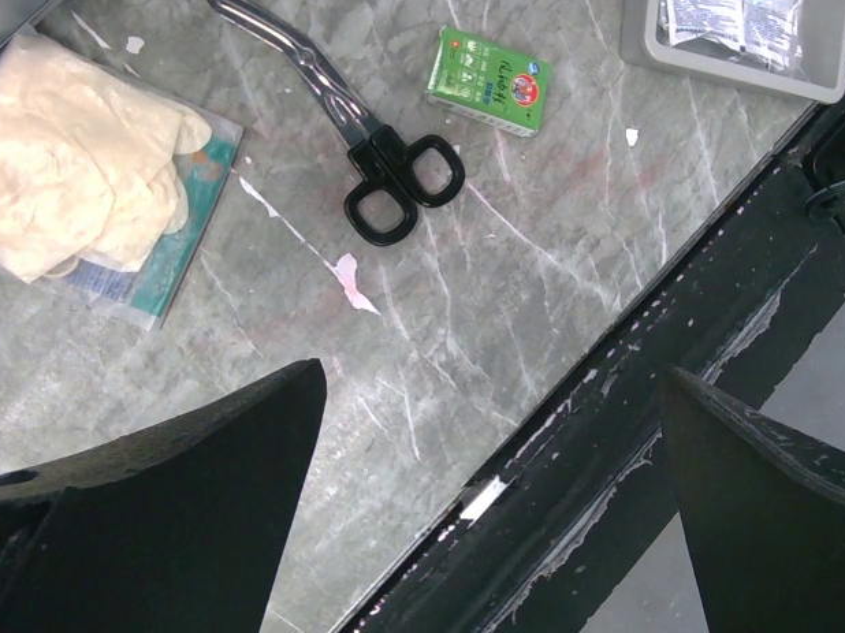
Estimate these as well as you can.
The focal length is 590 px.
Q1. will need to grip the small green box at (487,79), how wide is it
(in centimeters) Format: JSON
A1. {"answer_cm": 3.7}

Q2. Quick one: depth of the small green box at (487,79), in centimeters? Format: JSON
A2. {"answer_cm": 28.0}

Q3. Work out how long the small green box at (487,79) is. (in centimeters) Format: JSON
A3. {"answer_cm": 5.7}

